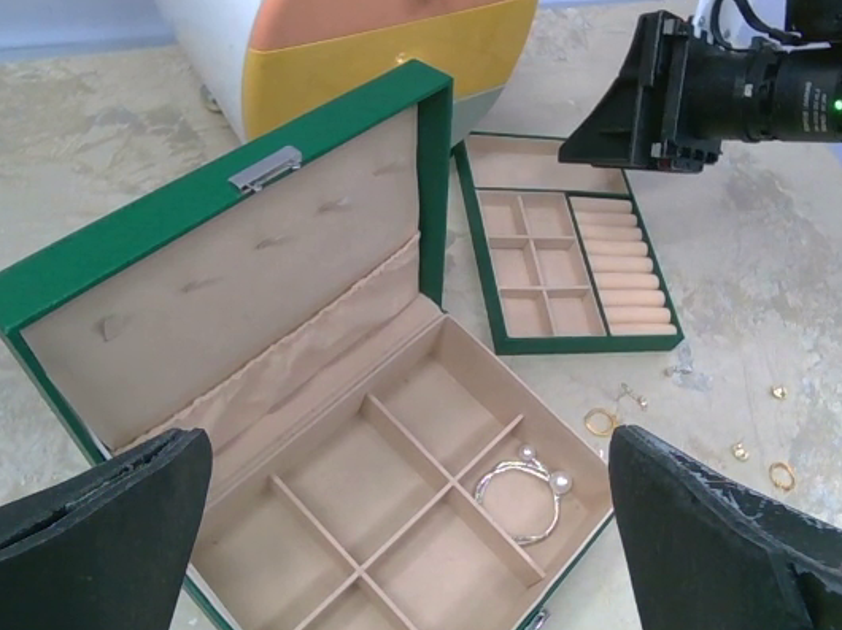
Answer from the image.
If the jewelry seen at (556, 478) is to end up where the box lid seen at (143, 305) is now, must it go left or right in the camera view?
=> left
Would a line sliding down from the top of the photo reach the box lid before the jewelry?
=> yes
Suppose a gust pushed the box lid rightward in the camera's view. Would that bring it nearer to the jewelry side to side?
=> yes
Suppose the jewelry and the box lid were aligned directly in front of the lens, one behind the other. Which would hide the other, the jewelry or the box lid?
=> the box lid
